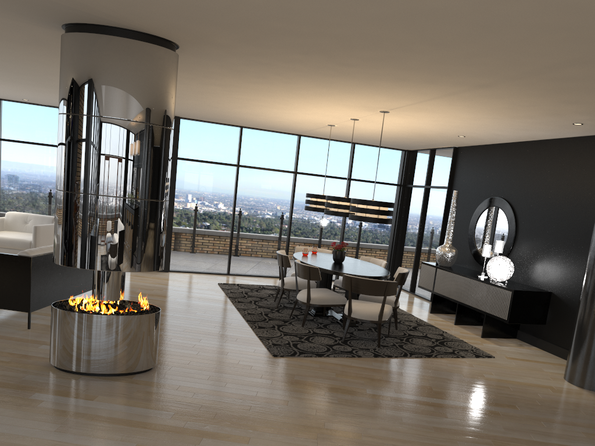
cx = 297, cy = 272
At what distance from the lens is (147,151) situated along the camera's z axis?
4.05 m

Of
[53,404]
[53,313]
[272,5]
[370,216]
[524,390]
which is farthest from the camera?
[370,216]

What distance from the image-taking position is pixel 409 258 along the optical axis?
10057 mm

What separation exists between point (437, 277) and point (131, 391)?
5.41 meters

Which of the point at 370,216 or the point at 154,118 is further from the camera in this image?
the point at 370,216

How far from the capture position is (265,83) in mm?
5248

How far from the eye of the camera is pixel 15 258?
515cm

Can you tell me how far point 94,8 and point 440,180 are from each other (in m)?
6.98

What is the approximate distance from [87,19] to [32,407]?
2789 millimetres

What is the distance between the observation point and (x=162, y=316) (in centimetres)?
630

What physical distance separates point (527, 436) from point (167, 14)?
4.04 meters

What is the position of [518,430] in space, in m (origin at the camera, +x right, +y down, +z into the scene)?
(1.76, 1.26, 4.09)

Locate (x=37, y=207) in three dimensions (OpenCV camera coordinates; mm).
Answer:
(-4883, -1212, 9632)

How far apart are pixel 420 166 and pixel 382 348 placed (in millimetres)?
5070

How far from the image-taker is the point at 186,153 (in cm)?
909

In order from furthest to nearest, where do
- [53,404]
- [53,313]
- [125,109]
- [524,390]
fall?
1. [524,390]
2. [53,313]
3. [125,109]
4. [53,404]

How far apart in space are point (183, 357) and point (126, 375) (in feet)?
2.28

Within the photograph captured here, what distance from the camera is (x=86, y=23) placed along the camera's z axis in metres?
3.79

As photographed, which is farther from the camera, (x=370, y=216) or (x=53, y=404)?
(x=370, y=216)

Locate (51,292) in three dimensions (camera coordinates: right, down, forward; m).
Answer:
(-2.67, 0.22, 5.57)

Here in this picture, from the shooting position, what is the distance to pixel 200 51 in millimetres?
4245

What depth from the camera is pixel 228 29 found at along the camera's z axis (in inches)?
140

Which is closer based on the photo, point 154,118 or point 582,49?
point 582,49
